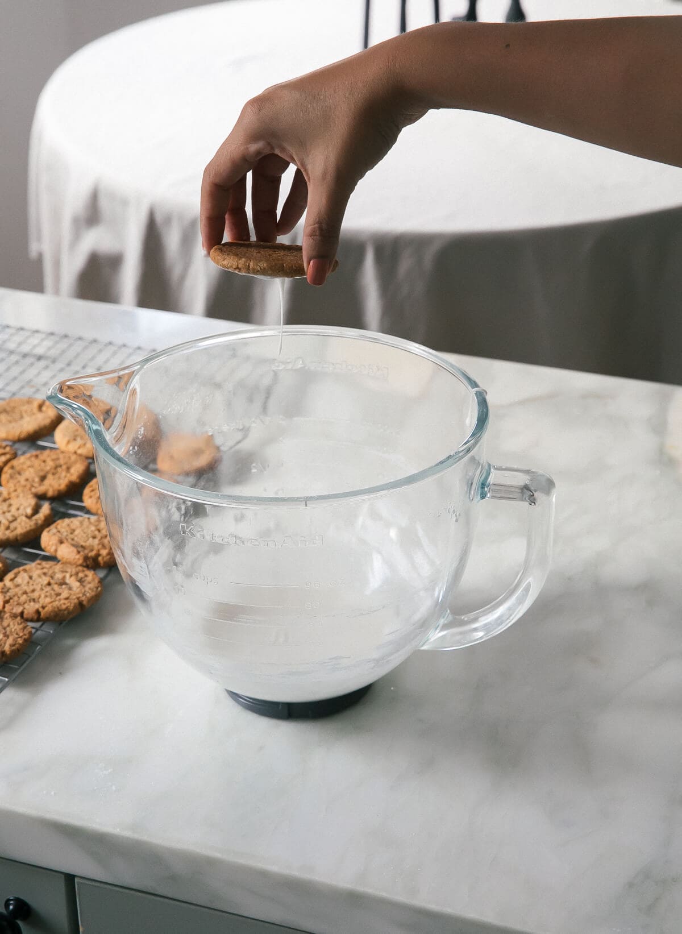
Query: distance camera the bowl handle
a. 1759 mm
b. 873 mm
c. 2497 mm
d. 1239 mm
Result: b. 873 mm
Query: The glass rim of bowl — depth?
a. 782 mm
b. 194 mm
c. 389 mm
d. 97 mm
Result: a. 782 mm
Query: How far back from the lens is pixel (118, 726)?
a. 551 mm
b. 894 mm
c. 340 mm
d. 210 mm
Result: b. 894 mm
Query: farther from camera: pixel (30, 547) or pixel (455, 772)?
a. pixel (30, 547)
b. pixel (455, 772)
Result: a. pixel (30, 547)
